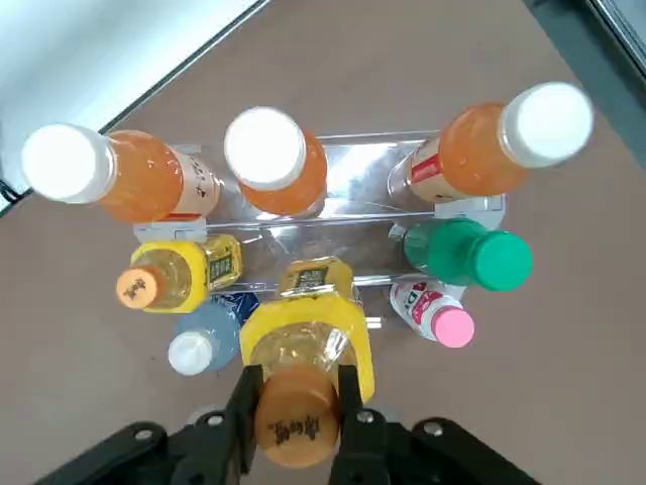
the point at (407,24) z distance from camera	55.9 centimeters.
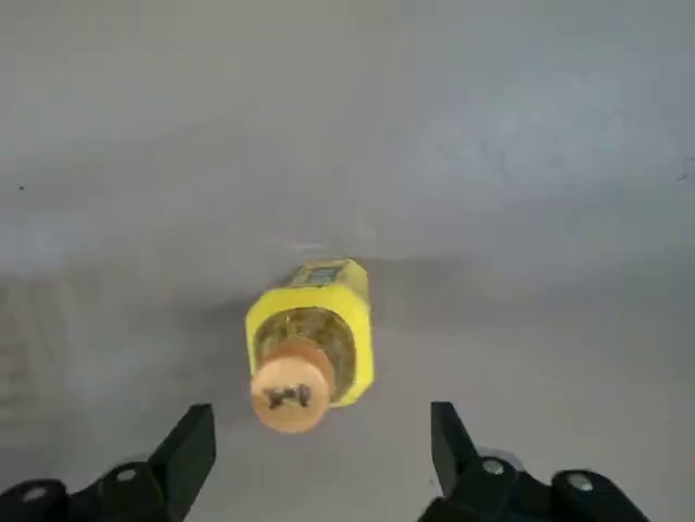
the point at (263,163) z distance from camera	35.9 centimeters.
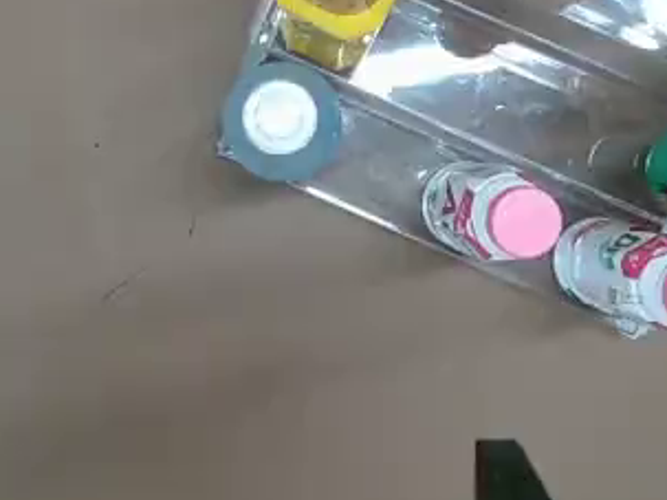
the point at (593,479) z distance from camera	70.3 centimeters.
